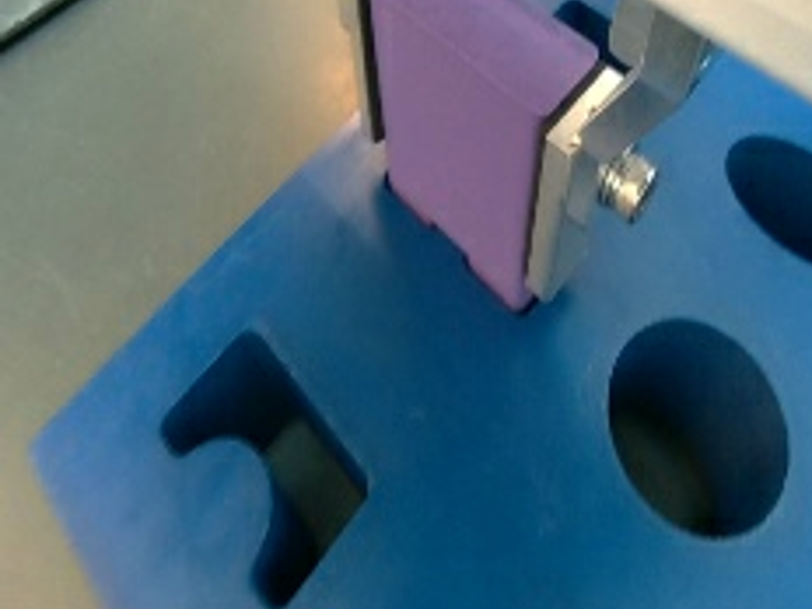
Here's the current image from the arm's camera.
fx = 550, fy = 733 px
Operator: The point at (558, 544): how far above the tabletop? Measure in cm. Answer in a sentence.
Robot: Relative to the tabletop, the height of the point at (558, 544) is 5.0 centimetres.
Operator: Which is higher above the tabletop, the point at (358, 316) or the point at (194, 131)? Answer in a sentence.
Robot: Of the point at (358, 316) and the point at (194, 131), the point at (358, 316) is higher.
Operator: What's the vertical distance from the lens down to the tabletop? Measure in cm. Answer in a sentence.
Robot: The camera is 18.0 centimetres above the tabletop.
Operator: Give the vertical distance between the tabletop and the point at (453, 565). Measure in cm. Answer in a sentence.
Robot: Measured up from the tabletop, the point at (453, 565) is at 5.0 centimetres.
